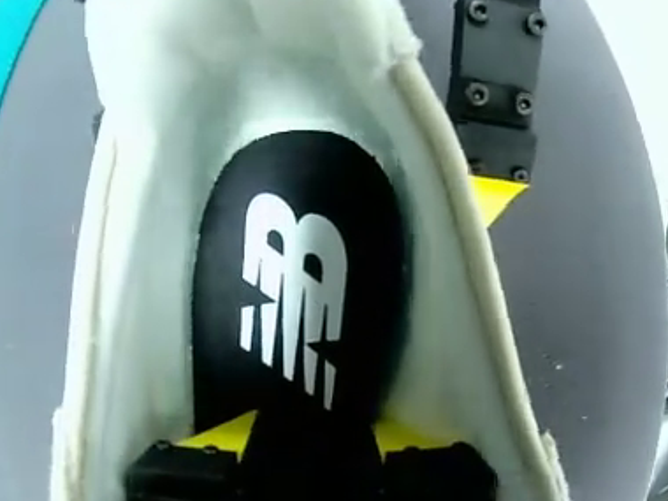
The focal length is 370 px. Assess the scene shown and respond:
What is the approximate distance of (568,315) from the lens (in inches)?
5.24

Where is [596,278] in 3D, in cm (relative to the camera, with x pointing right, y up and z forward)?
(11.8, -1.0, 13.5)

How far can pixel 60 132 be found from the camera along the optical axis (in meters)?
0.159

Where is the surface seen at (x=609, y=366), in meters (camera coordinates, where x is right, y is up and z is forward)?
(0.127, -0.049, 0.128)

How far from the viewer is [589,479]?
0.120m

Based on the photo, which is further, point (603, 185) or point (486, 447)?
point (603, 185)

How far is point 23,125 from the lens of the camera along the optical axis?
0.535 feet

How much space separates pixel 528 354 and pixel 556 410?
3.1 cm

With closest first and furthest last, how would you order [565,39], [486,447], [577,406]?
[486,447], [577,406], [565,39]

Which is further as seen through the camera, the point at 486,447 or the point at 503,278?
the point at 503,278

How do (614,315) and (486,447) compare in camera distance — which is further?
(614,315)

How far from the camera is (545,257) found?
137mm

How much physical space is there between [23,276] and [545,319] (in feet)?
0.835

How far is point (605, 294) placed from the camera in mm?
134

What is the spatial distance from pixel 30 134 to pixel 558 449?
1.070 ft

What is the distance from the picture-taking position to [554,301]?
13.4 centimetres

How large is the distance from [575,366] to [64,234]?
0.809ft

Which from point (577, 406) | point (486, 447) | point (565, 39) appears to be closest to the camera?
point (486, 447)

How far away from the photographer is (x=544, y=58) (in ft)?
0.503

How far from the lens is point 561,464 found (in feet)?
0.400

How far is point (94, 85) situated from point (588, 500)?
341mm

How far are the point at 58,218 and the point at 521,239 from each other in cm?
21.7

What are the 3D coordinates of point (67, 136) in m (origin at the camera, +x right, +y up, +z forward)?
(-0.143, 0.067, 0.158)
